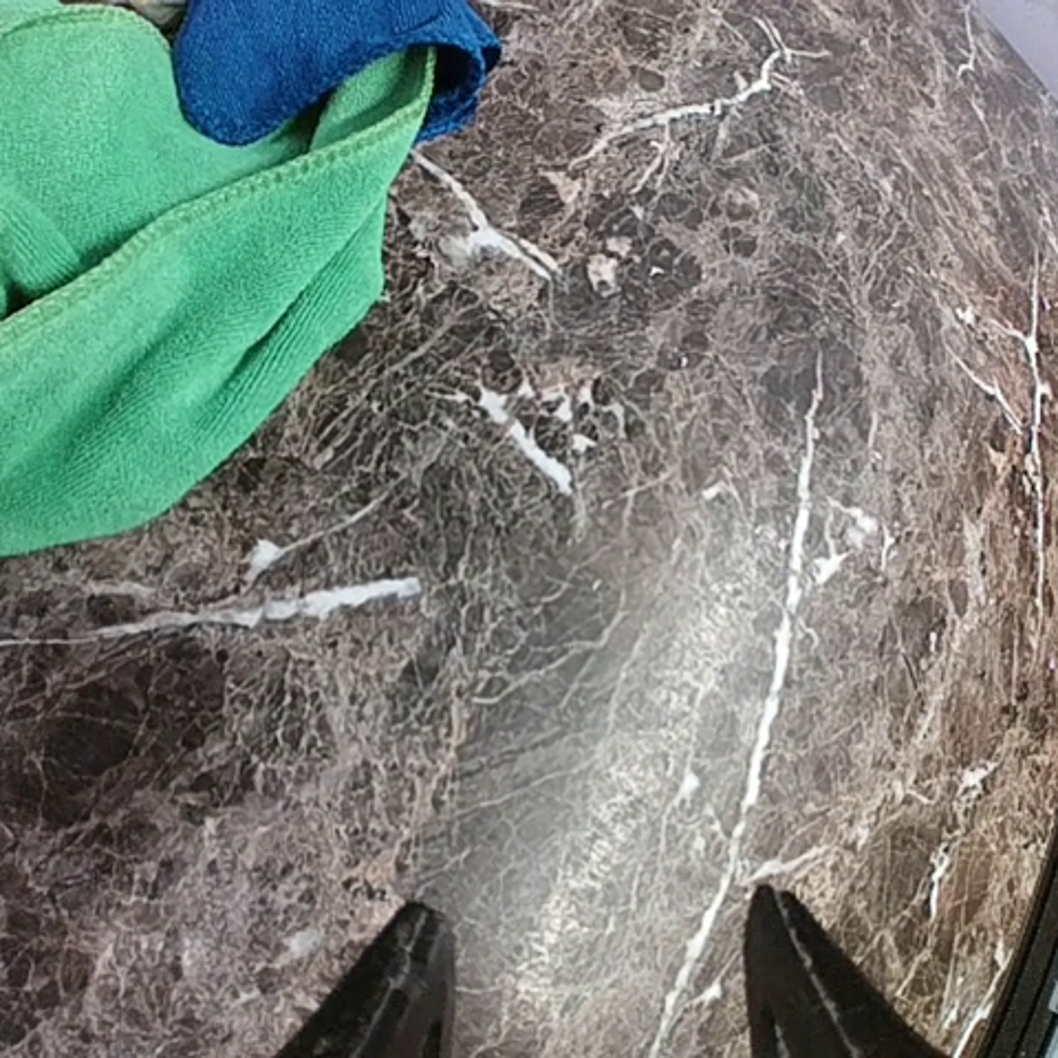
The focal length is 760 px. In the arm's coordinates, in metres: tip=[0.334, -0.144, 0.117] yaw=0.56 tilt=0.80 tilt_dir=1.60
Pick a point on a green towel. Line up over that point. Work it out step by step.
Green towel: pixel (120, 281)
Spot straight below the gripper: (415, 833)
Gap right in the image ~ -0.083 m
Gap up in the image ~ 0.116 m
Image right, in the arm's axes = (cos(yaw), sin(yaw)) = (cos(0.56), sin(0.56)) = (0.847, 0.531)
Image up, in the arm's axes = (-sin(yaw), cos(yaw)) = (-0.531, 0.847)
Move = gap right * image right + gap up * image up = -0.083 * (0.847, 0.531) + 0.116 * (-0.531, 0.847) = (-0.132, 0.054) m
Target = tip + move = (0.334, -0.144) + (-0.132, 0.054) = (0.202, -0.090) m
Distance to move = sqrt((-0.132)**2 + 0.054**2) = 0.143 m
Lined up before the move (within 0.02 m)? 0.143 >= 0.02, so no
